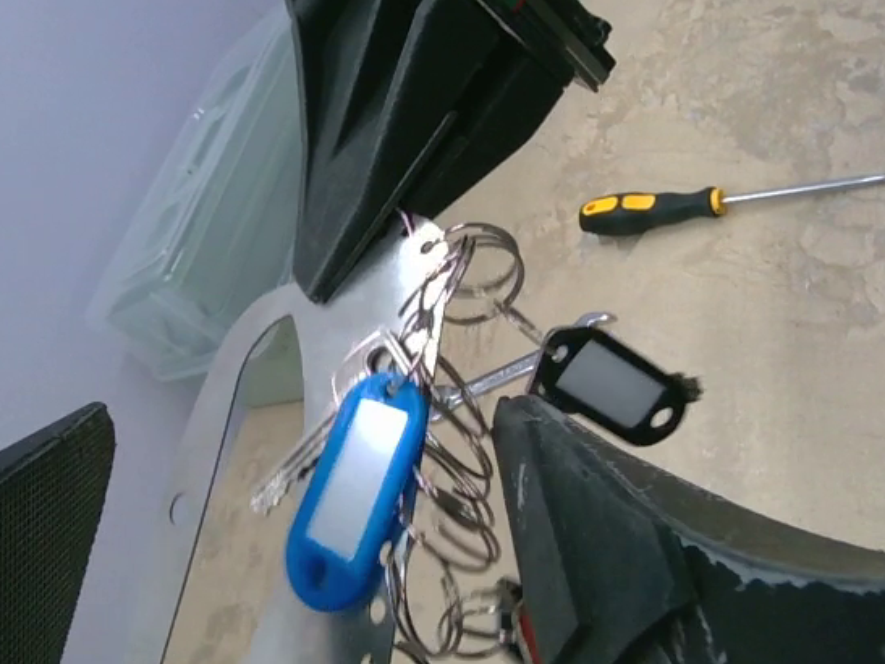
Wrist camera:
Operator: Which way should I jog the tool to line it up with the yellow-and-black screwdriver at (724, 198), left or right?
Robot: To grasp the yellow-and-black screwdriver at (724, 198), the jaws have to slide right.
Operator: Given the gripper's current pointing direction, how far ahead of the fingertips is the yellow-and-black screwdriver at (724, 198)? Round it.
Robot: Measured along the approach axis, the fingertips are short of the yellow-and-black screwdriver at (724, 198) by 27cm.
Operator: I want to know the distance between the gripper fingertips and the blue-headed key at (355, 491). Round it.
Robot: The blue-headed key at (355, 491) is located 2cm from the end effector's fingertips.
